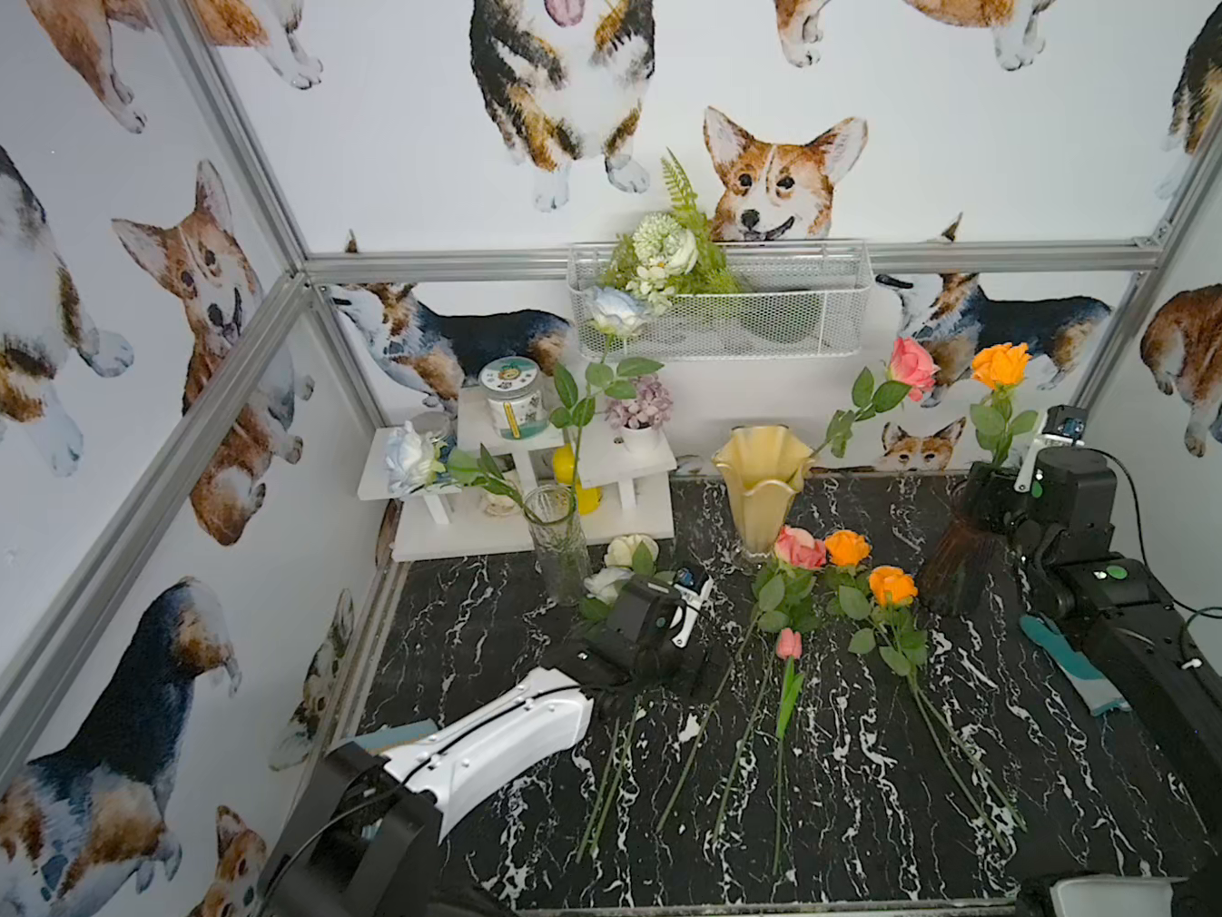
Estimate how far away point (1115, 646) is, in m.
0.53
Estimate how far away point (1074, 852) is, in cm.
82.6
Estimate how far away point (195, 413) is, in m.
0.73
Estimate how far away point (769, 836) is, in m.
0.84
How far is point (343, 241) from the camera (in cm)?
92.4
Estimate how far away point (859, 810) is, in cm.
86.2
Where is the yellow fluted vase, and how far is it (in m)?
(763, 469), 1.032 m
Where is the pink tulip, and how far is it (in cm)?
(790, 643), 98.8 cm
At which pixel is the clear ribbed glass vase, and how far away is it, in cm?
(559, 541), 96.9 cm
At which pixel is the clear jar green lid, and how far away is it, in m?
(517, 407), 0.931 m
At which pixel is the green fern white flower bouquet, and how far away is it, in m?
(672, 253), 0.790 m
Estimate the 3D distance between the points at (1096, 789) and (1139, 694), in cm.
45.0
